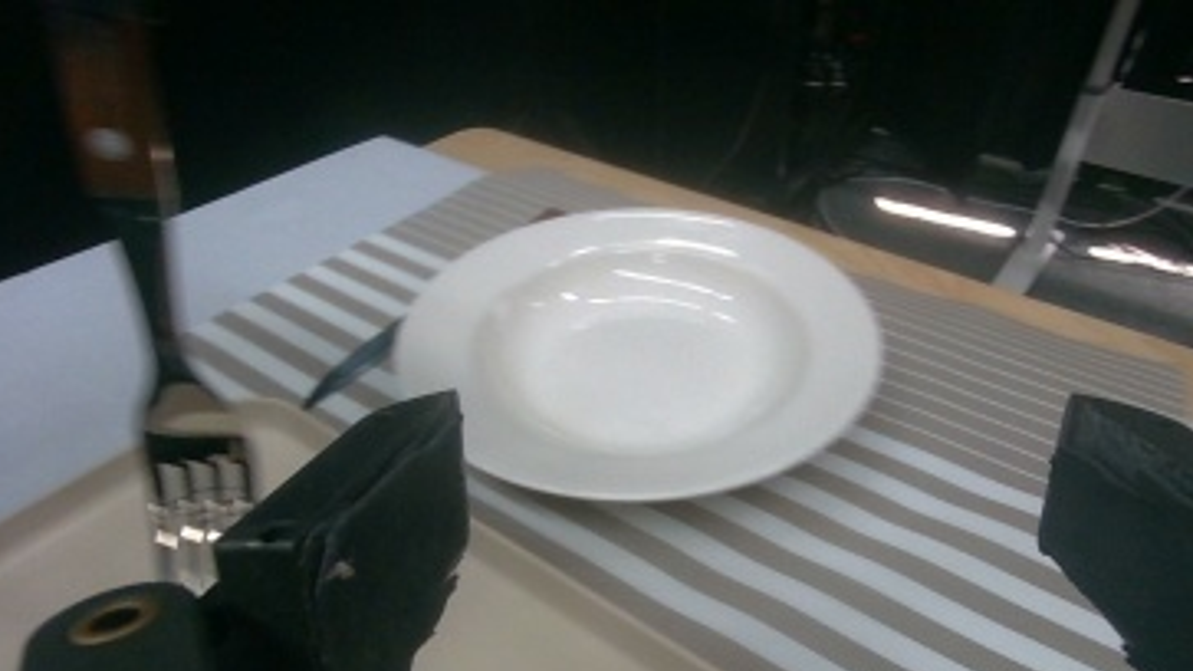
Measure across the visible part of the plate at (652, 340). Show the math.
True span ≈ 20.6 cm
Edges: (396, 355), (879, 355)
Span in pixels = 879 − 396 = 483 px
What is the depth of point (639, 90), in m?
1.472
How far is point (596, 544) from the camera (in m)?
0.273
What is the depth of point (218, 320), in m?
0.377
